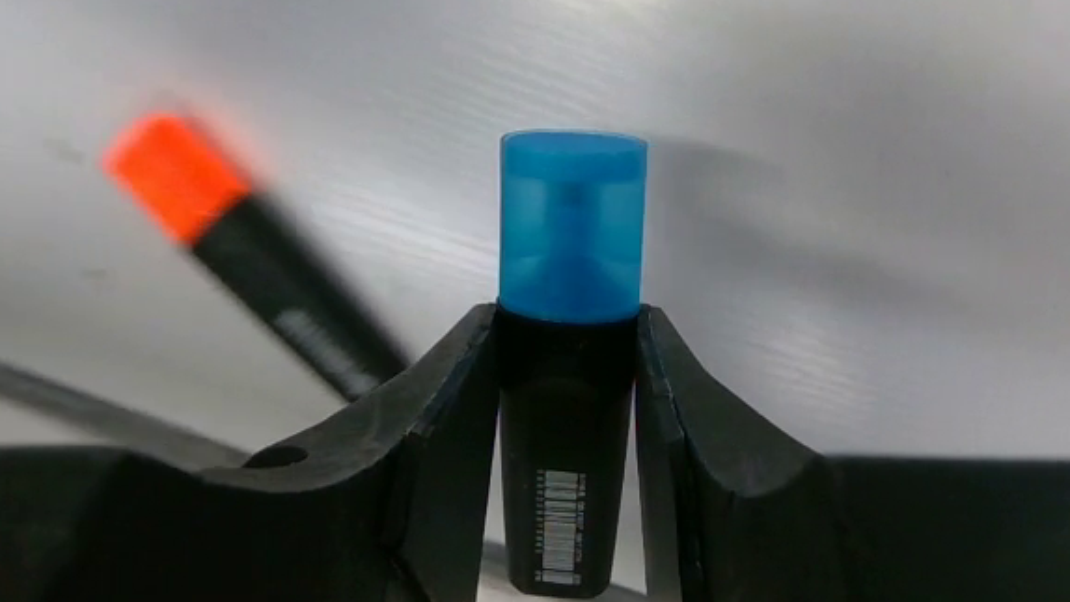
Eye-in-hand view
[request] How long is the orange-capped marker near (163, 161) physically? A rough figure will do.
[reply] 0.04 meters
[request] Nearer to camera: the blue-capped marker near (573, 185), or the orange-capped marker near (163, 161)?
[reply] the blue-capped marker
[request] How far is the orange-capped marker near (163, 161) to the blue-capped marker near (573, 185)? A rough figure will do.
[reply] 0.15 meters
